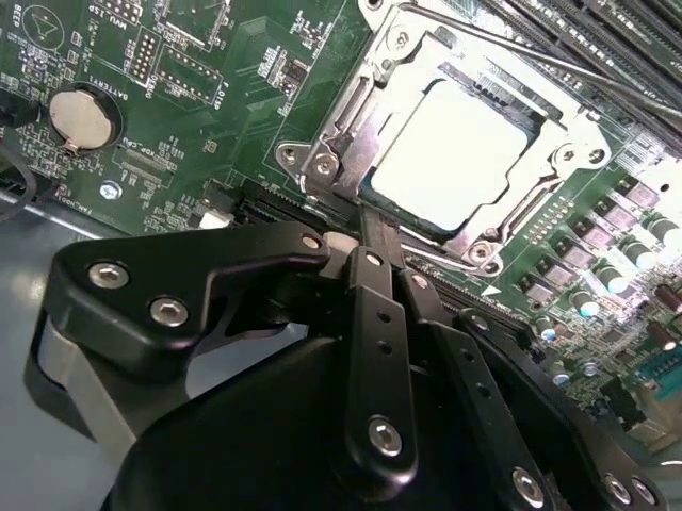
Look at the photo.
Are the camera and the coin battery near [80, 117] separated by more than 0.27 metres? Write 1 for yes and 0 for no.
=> 0
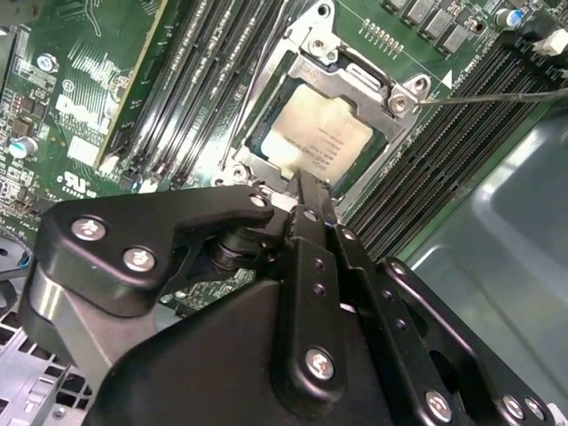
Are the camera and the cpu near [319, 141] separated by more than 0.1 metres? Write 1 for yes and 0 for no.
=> 1
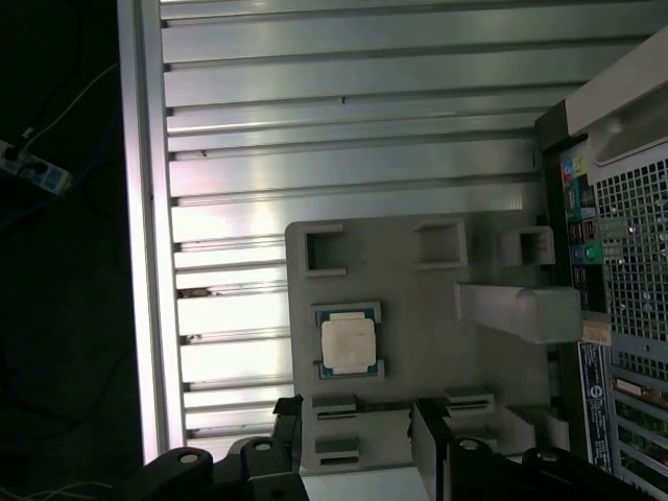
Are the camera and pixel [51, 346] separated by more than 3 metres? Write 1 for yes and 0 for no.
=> 0
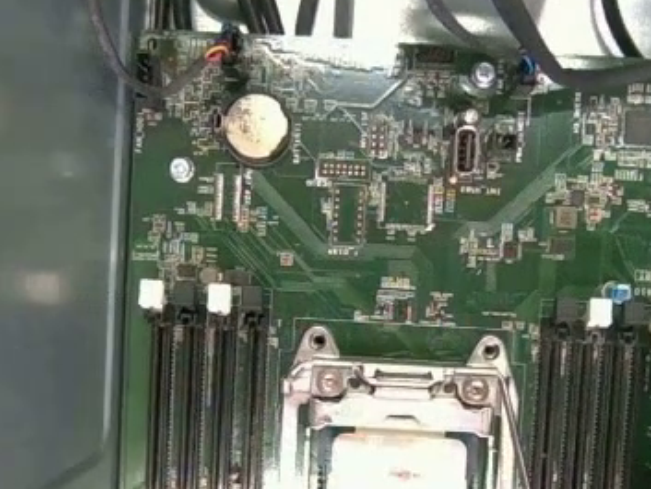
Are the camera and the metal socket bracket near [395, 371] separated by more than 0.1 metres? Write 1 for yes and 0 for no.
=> 1
